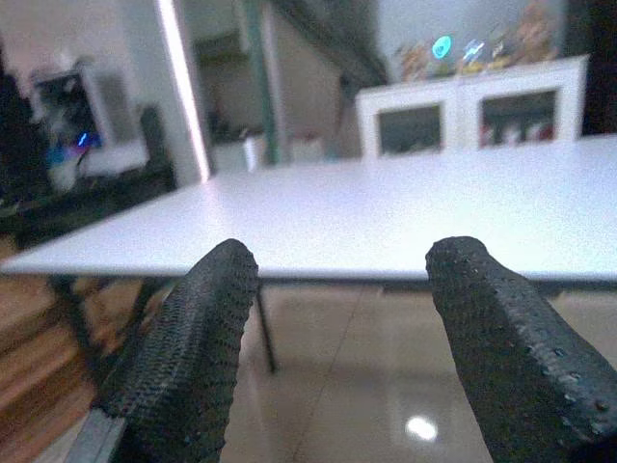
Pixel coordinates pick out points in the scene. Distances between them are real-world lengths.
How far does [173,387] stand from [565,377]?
0.057m

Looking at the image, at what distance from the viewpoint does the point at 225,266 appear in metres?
0.087

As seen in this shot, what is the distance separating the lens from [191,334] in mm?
66

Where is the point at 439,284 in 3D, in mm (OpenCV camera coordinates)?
(32, 13, 101)

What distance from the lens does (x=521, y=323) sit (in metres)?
0.065

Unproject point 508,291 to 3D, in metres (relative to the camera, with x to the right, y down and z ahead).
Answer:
(0.036, 0.011, 0.072)

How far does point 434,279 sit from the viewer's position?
0.104 meters

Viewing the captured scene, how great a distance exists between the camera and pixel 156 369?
0.198 feet

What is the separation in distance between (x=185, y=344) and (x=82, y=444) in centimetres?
1.9

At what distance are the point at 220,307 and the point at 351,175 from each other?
73.9 centimetres

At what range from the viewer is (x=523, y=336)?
0.063 meters

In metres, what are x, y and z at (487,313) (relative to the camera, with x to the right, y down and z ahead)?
(0.033, 0.015, 0.074)

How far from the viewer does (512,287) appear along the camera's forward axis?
0.073 metres

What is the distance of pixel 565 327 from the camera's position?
64 millimetres

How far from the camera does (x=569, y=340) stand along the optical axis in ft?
0.200

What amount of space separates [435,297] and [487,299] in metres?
0.032
